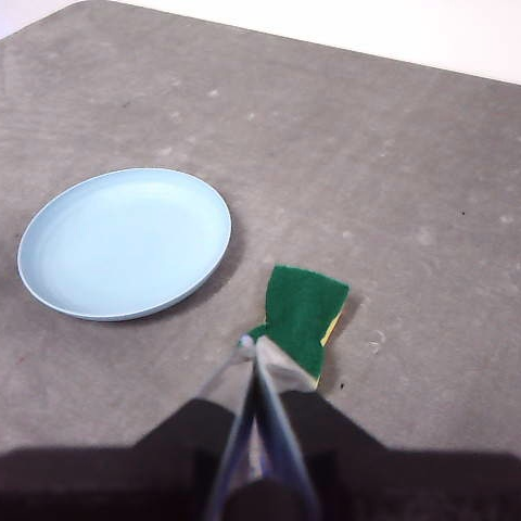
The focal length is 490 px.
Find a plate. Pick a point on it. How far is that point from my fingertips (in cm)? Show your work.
Where the fingertips would meet: pixel (255, 353), depth: about 13.4 cm
Plate: pixel (125, 243), depth: about 48.8 cm
Ahead = object depth - fingertip depth = 48.8 - 13.4 = 35.4 cm
Right of the fingertips: about -13.0 cm
Down from the fingertips: about -4.1 cm
Straight-line distance = sqrt(ahead^2 + right^2 + down^2) = sqrt(35.4^2 + (-13.0)^2 + (-4.1)^2) = 37.9 cm
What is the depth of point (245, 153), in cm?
59.0
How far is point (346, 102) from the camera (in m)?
0.656
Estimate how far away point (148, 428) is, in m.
0.365
